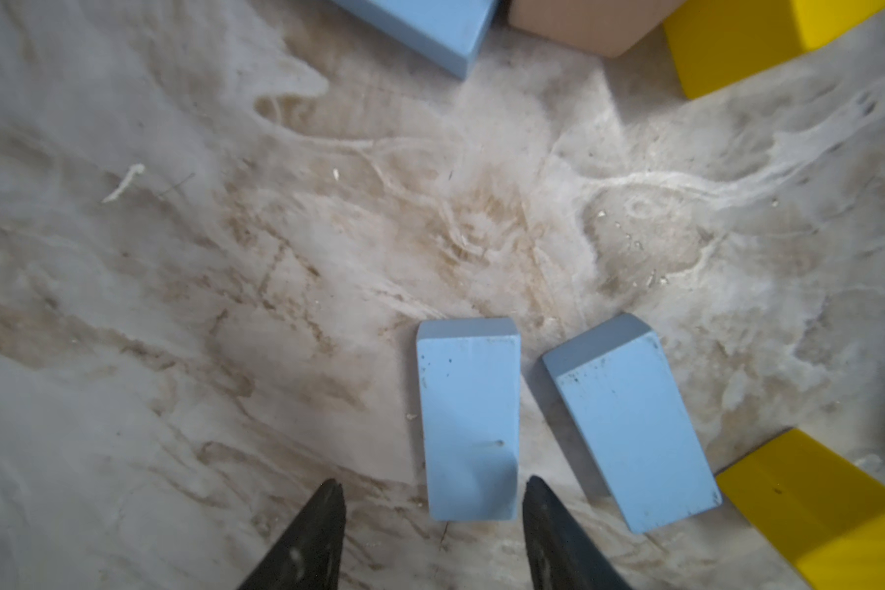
As viewed from the wrist camera, by how much is the blue block at x=468, y=419 above or below the gripper's line? -> Up: 0.015 meters
The blue block at x=468, y=419 — depth? -> About 0.098 meters
what's the side-to-side gap from the fingers to the blue block at x=468, y=419 -> Right: 0.010 meters
